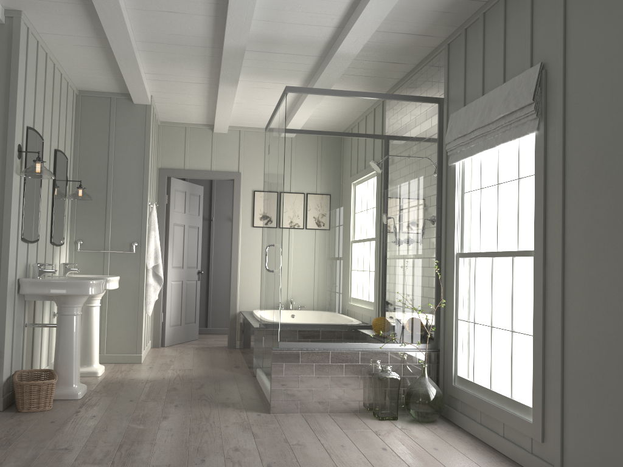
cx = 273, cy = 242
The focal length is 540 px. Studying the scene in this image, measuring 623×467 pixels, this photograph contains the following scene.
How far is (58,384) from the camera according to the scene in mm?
4044

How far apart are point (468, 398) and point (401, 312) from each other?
0.77m

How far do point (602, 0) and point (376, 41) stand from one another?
1833mm

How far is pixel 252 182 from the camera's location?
6.78 metres

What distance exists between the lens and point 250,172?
6.78 metres

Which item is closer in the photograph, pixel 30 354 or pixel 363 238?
pixel 363 238

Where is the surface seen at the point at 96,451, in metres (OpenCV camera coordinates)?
(-0.97, 1.15, 2.95)

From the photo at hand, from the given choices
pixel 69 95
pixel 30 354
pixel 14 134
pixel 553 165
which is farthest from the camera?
pixel 69 95

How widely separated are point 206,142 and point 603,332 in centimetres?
518

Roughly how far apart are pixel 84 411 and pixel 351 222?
90.8 inches

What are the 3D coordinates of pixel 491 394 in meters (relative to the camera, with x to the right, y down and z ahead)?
(1.33, 0.93, 3.27)

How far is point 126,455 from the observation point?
2.90 metres

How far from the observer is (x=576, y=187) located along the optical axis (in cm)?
259

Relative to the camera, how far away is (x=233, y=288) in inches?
263

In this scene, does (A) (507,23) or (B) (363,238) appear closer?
(A) (507,23)

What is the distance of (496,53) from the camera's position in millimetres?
3351

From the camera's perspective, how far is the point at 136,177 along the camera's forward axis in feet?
18.3

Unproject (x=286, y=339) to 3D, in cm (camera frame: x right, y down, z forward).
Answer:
(9, 70, 387)

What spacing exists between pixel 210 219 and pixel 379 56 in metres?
4.18

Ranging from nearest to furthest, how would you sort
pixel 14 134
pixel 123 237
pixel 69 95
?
pixel 14 134
pixel 69 95
pixel 123 237

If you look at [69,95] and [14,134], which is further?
[69,95]

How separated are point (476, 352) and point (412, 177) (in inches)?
53.2

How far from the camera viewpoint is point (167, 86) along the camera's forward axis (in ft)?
17.4
